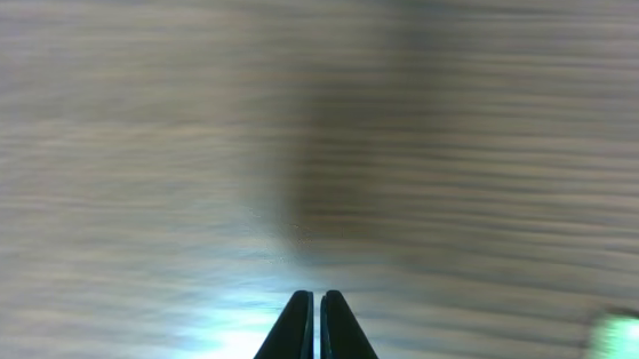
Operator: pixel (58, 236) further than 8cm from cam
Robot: yes
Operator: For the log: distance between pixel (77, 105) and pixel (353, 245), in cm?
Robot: 14.1cm
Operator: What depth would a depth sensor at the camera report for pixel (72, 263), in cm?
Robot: 16.4cm
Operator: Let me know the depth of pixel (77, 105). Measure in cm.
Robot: 16.8cm
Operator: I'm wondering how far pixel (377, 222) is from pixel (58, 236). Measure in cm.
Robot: 14.3cm
